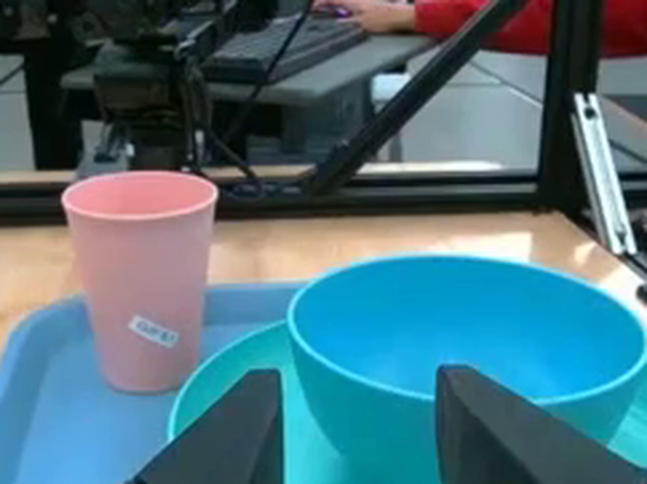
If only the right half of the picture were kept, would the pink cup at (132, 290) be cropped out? yes
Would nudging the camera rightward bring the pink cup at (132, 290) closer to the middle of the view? no
